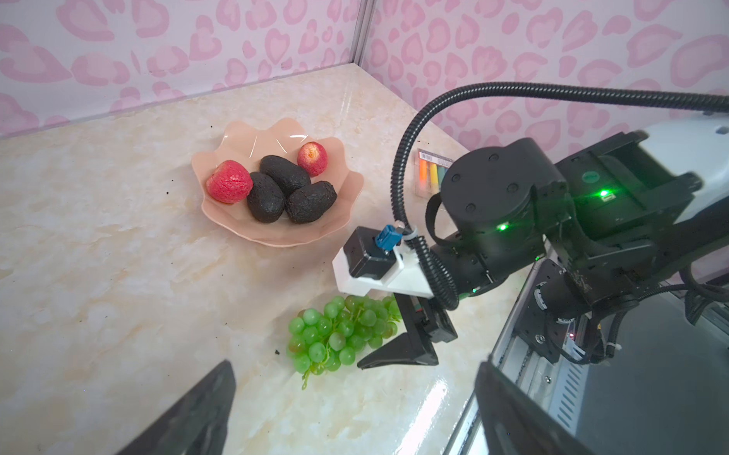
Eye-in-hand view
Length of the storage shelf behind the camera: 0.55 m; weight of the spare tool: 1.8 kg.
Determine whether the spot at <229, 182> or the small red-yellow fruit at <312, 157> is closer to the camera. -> the spot at <229, 182>
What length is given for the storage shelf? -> 0.55 m
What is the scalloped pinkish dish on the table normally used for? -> Holding or serving food
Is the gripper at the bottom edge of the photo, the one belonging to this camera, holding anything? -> No, nothing visible
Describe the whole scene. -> A pale marbled table stands against walls covered in a pink heart pattern, with a scalloped dish of red and dark fruit on it and a bunch of green grapes nearby. A black and white robot arm reaches in from the right, with its gripper next to the grapes. Two blurred dark fingers show at the bottom edge.
